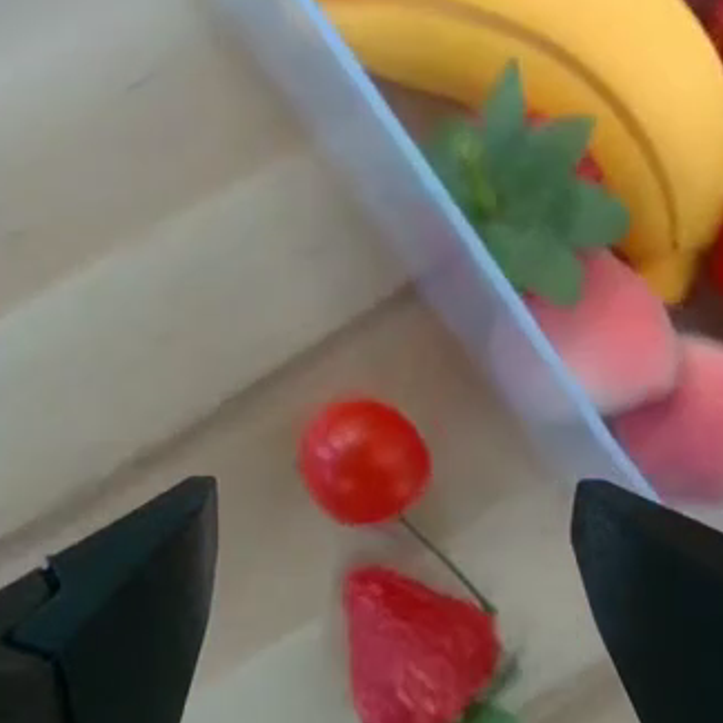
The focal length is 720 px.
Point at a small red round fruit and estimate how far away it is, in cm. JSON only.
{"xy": [363, 454], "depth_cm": 14.2}
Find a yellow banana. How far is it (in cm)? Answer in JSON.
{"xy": [601, 34], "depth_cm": 12.1}
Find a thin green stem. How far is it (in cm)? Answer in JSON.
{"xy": [403, 521], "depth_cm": 15.7}
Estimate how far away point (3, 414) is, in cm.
14.4
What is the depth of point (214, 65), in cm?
14.5
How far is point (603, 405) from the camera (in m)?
0.13
